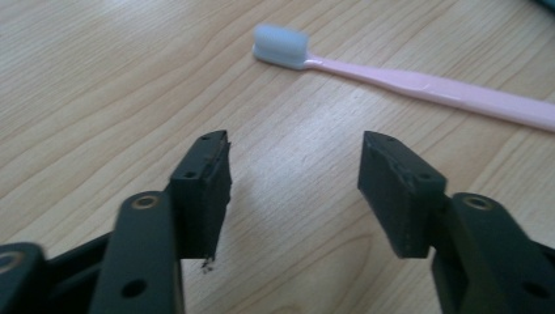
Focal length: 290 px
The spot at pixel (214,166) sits 8 cm from the camera.
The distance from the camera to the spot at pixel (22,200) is 13 cm.
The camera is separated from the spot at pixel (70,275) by 7 cm.
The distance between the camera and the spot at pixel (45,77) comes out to 15 cm.
